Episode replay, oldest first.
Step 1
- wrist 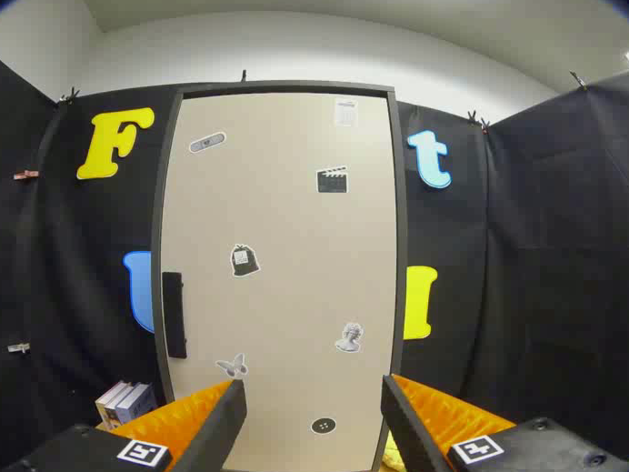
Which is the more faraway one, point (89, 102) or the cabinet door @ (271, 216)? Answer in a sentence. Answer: That would be point (89, 102).
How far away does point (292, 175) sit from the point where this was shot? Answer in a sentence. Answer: It's about 421 mm away.
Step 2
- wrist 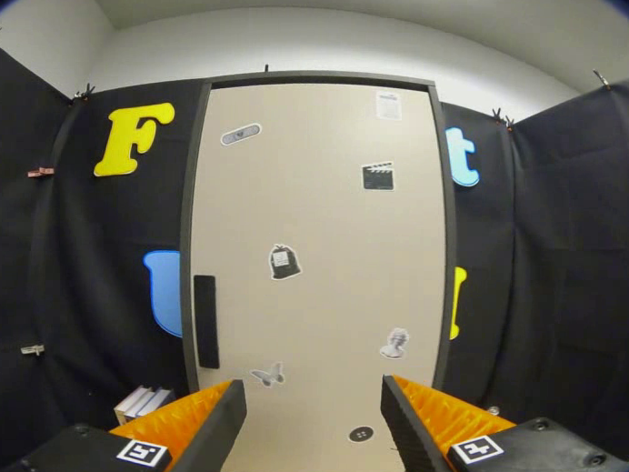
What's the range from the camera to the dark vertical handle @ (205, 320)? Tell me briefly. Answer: Looks like 377 mm.
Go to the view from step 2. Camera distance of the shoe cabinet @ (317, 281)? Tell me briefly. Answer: Maybe 379 mm.
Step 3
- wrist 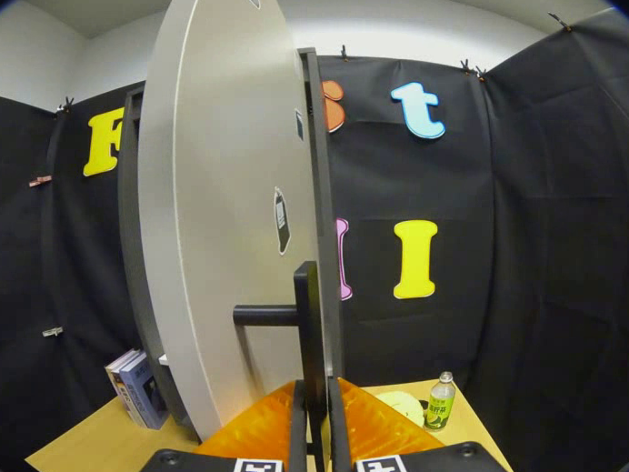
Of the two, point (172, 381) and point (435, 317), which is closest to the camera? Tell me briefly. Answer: Point (172, 381), it seems.
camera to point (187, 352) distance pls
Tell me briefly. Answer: Approximately 92 mm.
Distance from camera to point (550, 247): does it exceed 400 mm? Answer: yes
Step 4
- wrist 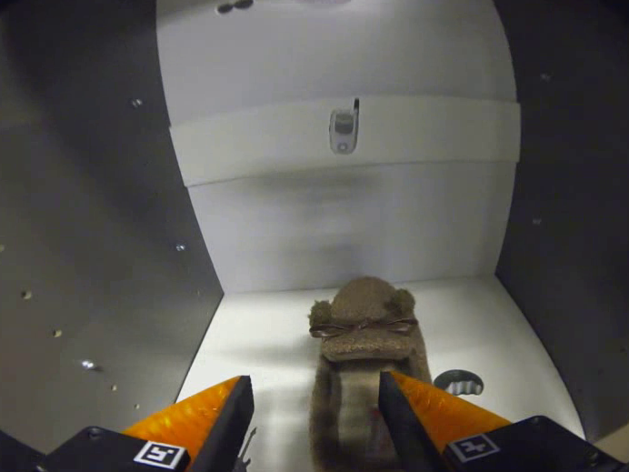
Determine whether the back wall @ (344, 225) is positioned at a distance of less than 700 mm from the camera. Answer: yes
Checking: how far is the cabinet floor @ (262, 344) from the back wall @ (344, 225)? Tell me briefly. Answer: Close to 163 mm.
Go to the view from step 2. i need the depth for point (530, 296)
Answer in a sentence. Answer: It's about 866 mm away.
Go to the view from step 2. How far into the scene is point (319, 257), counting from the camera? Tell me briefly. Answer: Somewhere near 381 mm.
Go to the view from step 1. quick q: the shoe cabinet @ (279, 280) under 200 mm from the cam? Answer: no
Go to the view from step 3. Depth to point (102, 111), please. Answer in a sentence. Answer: Point (102, 111) sits about 895 mm away.
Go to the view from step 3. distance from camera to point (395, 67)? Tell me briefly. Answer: Around 942 mm.
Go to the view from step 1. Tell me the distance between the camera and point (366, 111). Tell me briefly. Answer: Somewhere near 437 mm.
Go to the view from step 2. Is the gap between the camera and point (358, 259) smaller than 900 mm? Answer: yes
